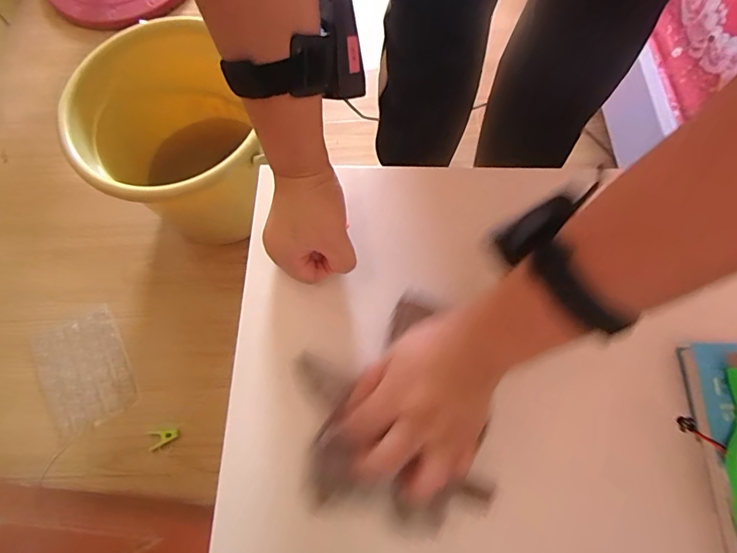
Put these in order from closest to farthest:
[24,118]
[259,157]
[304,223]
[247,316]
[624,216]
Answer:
1. [624,216]
2. [304,223]
3. [247,316]
4. [259,157]
5. [24,118]

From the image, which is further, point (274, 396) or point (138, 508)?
point (138, 508)

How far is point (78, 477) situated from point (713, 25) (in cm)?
121.9

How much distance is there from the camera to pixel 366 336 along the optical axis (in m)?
0.36

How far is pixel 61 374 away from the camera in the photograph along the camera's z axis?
2.665 feet

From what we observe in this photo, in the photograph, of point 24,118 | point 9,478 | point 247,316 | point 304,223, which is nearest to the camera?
point 304,223

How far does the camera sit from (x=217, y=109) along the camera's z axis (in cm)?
90.9

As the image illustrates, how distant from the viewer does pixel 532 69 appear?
1.900 feet

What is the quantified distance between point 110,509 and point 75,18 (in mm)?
1258

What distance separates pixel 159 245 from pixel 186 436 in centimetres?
39.1

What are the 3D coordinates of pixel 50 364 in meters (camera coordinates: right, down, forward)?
(-0.620, 0.172, 0.816)

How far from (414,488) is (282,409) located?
0.388 ft

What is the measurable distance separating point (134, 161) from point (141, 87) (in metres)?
0.14

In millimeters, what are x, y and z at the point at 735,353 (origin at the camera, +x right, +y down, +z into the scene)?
(267, 56, 329)

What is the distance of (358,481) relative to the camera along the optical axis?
0.986ft

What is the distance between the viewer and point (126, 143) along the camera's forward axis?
80.4cm

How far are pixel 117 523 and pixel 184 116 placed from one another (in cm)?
75.5

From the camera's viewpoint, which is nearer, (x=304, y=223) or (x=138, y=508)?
(x=304, y=223)

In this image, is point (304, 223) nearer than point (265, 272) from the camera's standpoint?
Yes

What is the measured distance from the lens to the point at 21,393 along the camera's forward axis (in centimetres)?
78.6

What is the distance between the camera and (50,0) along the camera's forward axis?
1.14 meters

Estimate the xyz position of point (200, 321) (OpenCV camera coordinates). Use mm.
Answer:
(-342, 91, 868)

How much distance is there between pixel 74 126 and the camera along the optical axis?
67.3cm
